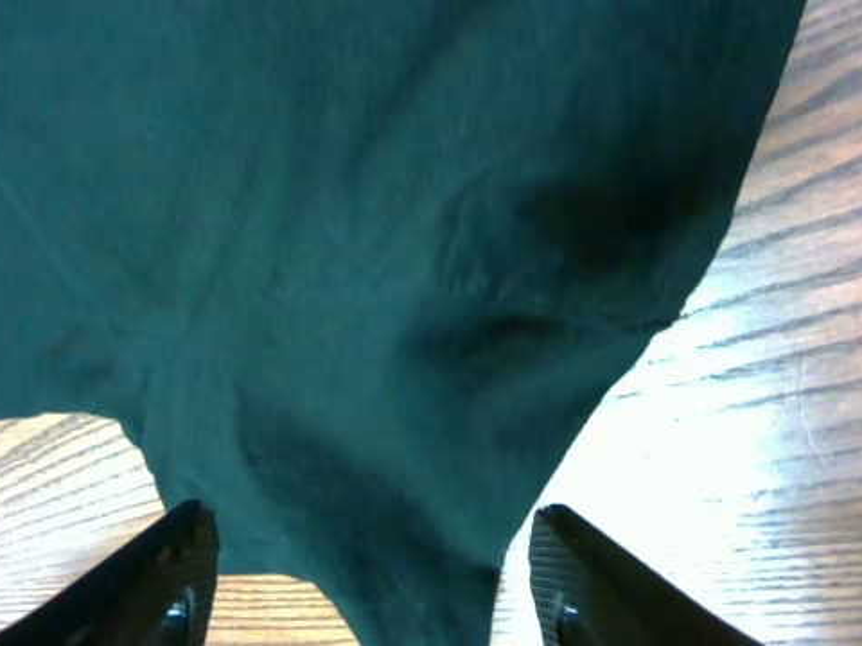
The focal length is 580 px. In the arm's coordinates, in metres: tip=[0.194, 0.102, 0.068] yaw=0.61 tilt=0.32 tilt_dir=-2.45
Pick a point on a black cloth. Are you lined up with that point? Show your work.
Black cloth: at (311, 232)
Spot straight below the gripper: (458, 336)
Offset right in the image ≈ -0.043 m
Offset up in the image ≈ 0.024 m
Image right, in the arm's axes = (cos(yaw), sin(yaw)) = (cos(0.61), sin(0.61)) = (0.820, 0.573)
Image up, in the arm's axes = (-sin(yaw), cos(yaw)) = (-0.573, 0.820)
Move = offset right × image right + offset up × image up = -0.043 × (0.820, 0.573) + 0.024 × (-0.573, 0.820) = (-0.049, -0.005) m
Target = tip + move = (0.194, 0.102) + (-0.049, -0.005) = (0.145, 0.097) m
Length of the move = √((-0.049)² + (-0.005)²) = 0.049 m
Lined up (within 0.02 m)? 0.049 ≥ 0.02, so no
